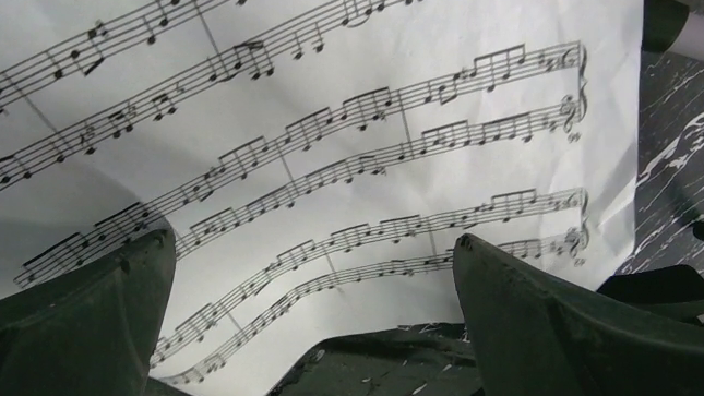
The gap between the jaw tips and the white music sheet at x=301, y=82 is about 49mm.
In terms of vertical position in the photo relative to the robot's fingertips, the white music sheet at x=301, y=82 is further up.
